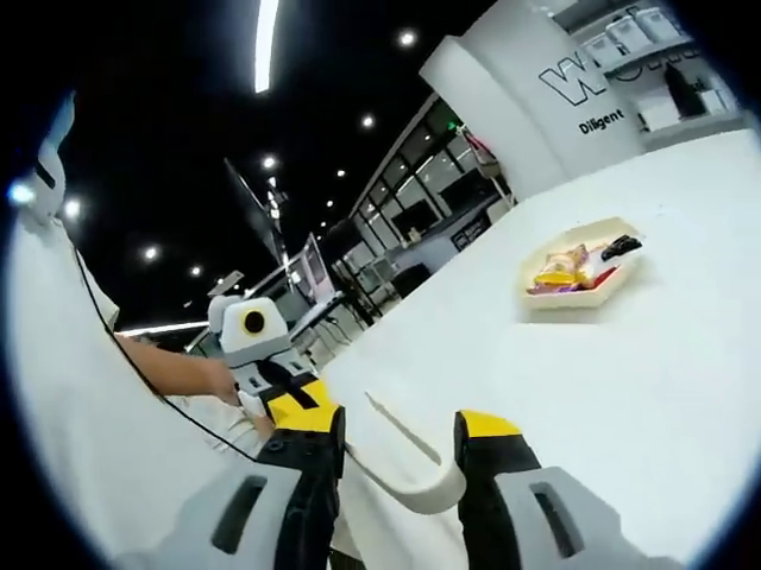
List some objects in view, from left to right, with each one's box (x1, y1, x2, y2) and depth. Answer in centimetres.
- black office chair: [391, 264, 432, 298], 287.5 cm
- black computer monitor: [392, 201, 438, 236], 301.1 cm
- black computer monitor: [441, 170, 496, 213], 315.5 cm
- beige tray: [518, 217, 640, 310], 29.7 cm
- yellow snack packet: [534, 245, 589, 286], 23.9 cm

